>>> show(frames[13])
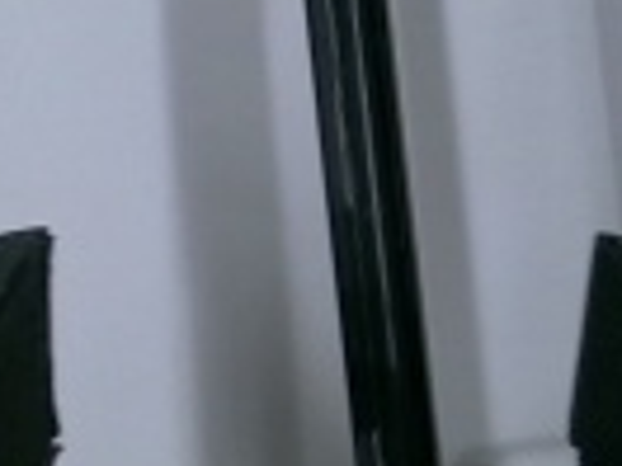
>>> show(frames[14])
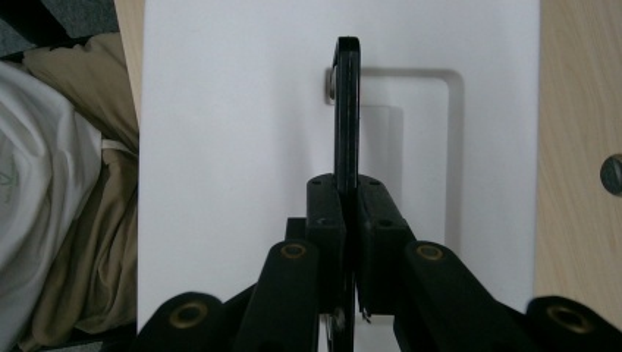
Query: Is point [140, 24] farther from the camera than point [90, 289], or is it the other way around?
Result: Point [90, 289] is further.
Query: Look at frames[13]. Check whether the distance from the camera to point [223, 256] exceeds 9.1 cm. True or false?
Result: True
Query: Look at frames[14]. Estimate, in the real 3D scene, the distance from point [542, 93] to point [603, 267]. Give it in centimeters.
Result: Somewhere around 21.1 cm.
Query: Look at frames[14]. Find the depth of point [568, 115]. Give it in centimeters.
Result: Looks like 36.7 cm.
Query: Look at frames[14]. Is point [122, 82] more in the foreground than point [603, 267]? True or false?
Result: False
